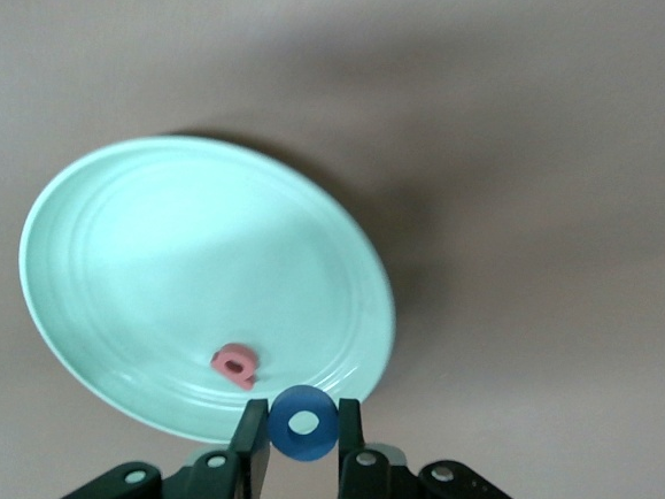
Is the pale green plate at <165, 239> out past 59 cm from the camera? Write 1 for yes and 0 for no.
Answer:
0
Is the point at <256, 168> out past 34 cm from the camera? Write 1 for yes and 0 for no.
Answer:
0
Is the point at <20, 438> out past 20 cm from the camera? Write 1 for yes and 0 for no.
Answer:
1
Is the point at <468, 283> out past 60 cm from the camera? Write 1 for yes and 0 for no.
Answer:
0
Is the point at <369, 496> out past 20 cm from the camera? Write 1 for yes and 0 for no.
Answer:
0
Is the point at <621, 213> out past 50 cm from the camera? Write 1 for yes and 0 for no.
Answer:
0
